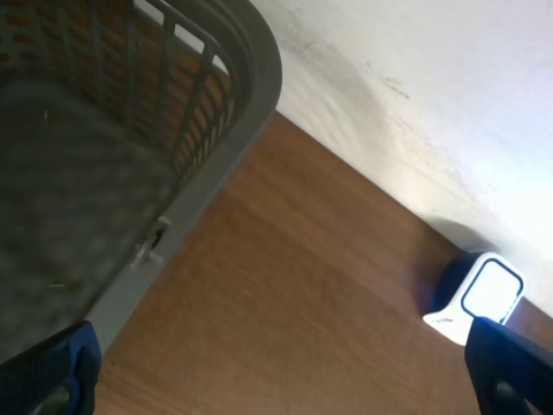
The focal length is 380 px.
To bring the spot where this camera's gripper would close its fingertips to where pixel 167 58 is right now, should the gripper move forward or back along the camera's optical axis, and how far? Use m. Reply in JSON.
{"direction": "forward", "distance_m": 0.216}

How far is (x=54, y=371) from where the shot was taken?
3.09 inches

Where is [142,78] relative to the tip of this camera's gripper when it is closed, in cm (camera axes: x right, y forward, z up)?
(-13.0, 26.7, 15.8)

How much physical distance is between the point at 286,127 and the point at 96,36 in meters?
0.293

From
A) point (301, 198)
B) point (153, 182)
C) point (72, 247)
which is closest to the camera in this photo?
point (72, 247)

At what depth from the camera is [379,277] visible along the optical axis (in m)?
0.554

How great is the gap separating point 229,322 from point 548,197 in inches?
16.43

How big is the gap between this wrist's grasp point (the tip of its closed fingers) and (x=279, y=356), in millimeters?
415

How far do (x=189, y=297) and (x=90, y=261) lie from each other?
0.122 metres

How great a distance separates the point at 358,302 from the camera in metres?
0.533

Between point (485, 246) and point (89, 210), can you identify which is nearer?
point (89, 210)

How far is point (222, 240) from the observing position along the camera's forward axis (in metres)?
0.497

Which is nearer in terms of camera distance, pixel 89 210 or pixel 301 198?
pixel 89 210

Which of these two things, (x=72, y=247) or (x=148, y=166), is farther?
(x=148, y=166)

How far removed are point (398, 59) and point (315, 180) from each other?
0.709 ft

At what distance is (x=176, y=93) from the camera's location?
13.90 inches

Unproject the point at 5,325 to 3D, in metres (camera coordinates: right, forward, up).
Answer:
(-0.268, 0.372, -0.117)

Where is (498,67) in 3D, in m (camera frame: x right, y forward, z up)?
(0.210, 0.346, 0.132)

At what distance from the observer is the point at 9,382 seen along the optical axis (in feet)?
0.220

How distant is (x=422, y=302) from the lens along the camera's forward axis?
0.564 m

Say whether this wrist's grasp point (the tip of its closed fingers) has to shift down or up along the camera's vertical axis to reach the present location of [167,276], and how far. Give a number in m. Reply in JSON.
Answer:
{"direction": "down", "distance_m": 0.050}

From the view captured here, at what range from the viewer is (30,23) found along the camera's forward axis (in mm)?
364

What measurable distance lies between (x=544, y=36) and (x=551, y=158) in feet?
0.483

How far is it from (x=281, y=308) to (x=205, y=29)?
0.352m

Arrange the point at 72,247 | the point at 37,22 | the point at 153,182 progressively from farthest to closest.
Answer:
the point at 153,182, the point at 72,247, the point at 37,22

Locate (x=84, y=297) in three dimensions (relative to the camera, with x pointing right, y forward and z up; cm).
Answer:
(-20.3, 39.8, -9.6)

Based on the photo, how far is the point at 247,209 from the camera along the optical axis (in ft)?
1.700
